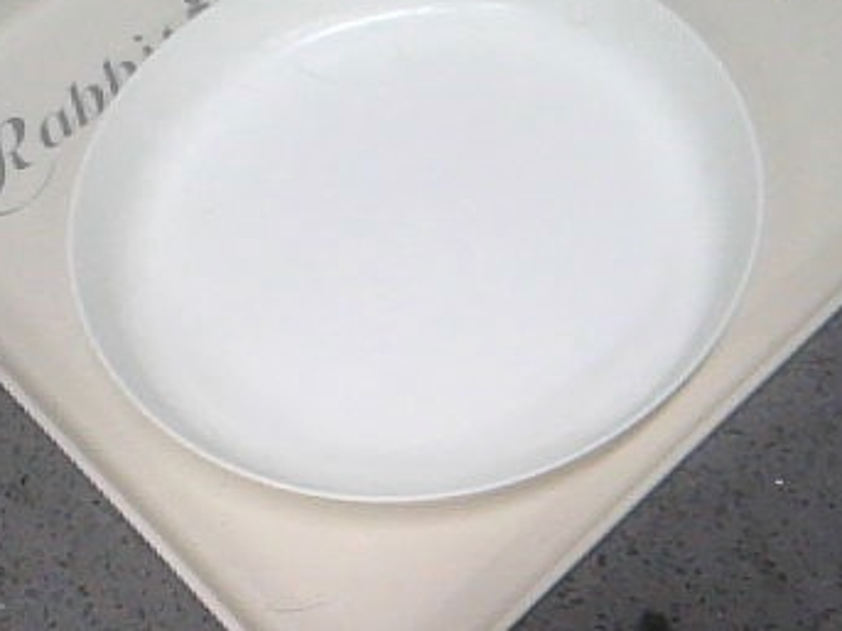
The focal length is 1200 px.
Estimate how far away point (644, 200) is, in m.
0.333
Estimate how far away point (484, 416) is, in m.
0.308
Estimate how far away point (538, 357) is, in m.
0.315
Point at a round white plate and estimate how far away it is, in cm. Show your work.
Pixel: (413, 224)
Opposite edges: (72, 219), (759, 219)
Size in the image = 759 - 72 = 687 px
Real size ≈ 18.5 cm
Depth = focal length · real size / size in the image = 1200 · 18.5 / 687 = 32.3 cm
